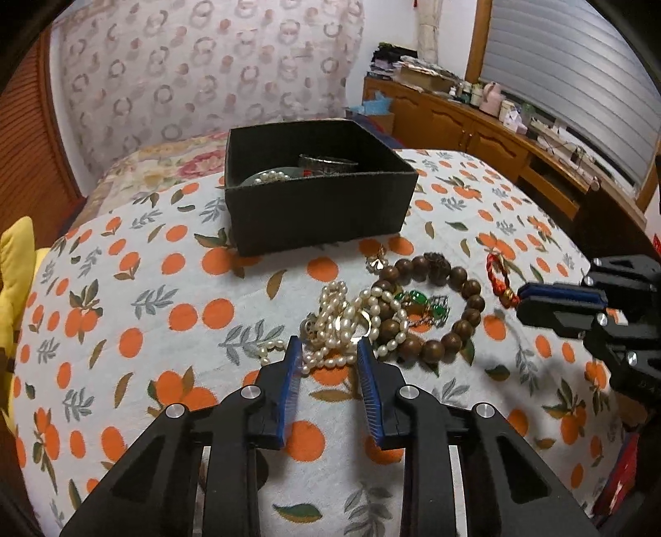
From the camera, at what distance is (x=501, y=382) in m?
0.126

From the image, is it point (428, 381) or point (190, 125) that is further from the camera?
point (190, 125)

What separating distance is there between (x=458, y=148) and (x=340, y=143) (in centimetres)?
140.2

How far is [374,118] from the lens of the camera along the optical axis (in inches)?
60.27

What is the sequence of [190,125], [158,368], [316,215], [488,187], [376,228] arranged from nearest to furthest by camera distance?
[158,368], [316,215], [376,228], [488,187], [190,125]

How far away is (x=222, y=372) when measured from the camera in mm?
121

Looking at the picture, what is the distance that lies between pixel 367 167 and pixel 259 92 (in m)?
1.891

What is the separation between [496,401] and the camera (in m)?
0.118

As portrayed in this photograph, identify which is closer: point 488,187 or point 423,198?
point 423,198

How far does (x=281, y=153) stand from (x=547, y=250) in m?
0.324

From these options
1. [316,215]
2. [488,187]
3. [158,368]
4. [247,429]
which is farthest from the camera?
[488,187]

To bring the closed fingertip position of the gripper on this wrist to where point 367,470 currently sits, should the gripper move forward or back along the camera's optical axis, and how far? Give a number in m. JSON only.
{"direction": "back", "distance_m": 0.034}

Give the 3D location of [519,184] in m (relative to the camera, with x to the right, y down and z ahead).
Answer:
(1.002, -0.513, 1.004)

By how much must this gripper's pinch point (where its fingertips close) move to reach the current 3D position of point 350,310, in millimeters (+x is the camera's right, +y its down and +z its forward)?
(11, -19, 6)

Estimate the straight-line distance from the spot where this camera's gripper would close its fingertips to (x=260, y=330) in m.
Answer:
0.041

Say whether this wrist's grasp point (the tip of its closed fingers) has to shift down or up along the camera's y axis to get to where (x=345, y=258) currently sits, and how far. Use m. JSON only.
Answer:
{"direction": "up", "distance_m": 0.051}

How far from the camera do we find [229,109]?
1.472 meters

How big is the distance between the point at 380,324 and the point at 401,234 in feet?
0.320

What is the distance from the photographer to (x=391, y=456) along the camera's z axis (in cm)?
10.1

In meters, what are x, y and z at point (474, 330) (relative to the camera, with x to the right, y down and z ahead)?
(0.097, 0.033, 0.150)

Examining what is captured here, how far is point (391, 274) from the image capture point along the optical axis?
15.9cm

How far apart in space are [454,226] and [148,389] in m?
0.273

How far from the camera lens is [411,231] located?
0.206 metres

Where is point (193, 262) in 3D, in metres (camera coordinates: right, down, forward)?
(-0.100, -0.014, 0.166)

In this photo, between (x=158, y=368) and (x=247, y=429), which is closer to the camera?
(x=247, y=429)

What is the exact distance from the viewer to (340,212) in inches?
6.54

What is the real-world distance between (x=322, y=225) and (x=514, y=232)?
22.4 cm
